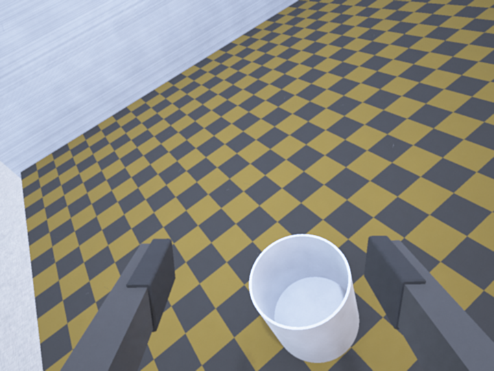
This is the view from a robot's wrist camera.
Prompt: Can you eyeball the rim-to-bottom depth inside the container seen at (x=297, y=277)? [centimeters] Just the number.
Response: 8

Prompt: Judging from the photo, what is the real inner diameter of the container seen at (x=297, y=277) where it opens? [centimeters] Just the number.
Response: 9

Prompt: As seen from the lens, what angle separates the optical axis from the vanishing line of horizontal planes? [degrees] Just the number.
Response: 43

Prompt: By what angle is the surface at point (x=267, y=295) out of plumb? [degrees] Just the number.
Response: 0

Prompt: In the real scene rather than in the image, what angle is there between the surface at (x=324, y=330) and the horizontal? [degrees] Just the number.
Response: 90

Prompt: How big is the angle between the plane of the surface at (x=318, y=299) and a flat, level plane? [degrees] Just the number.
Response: 0

